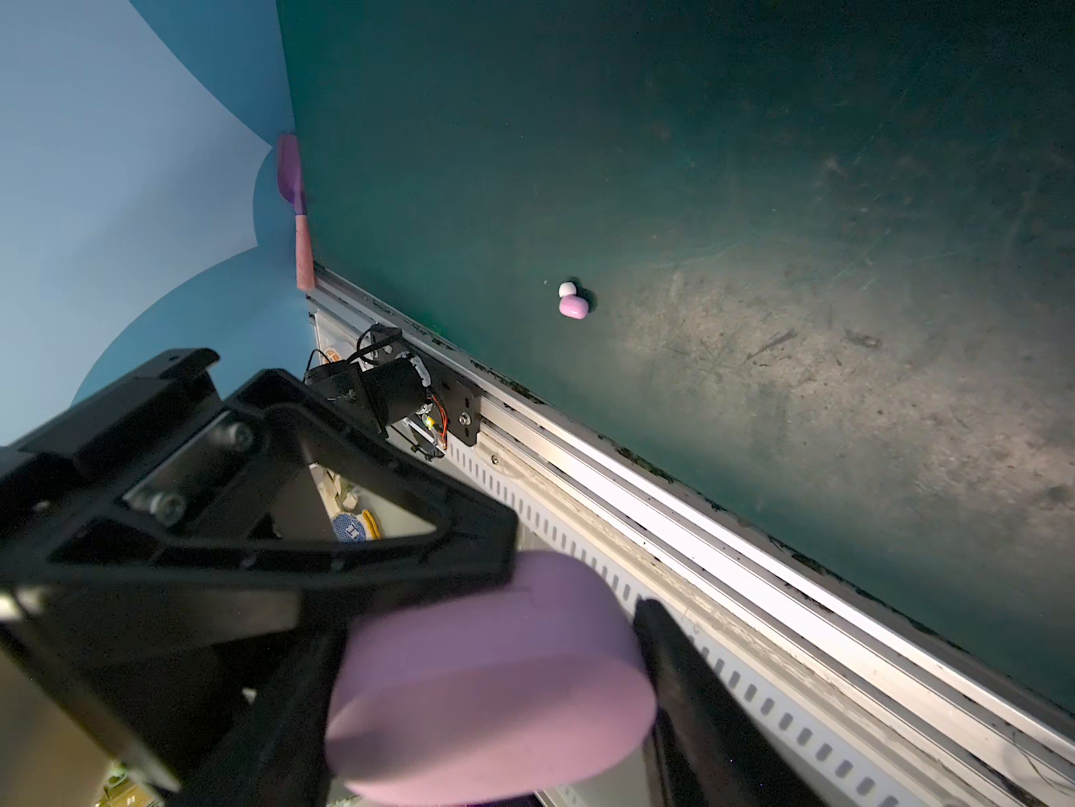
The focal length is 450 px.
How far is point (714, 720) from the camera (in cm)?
6.6
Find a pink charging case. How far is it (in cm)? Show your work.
Pixel: (494, 699)
Opposite edges: (327, 761), (633, 631)
Size in pixels = sqrt((633 - 327)**2 + (761 - 631)**2) = 332 px
True size ~ 5.6 cm
Distance from the camera = focal length * true size / size in pixels = 450 * 5.6 / 332 = 7.6 cm
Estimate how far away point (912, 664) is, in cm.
24.1
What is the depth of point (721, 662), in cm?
32.7
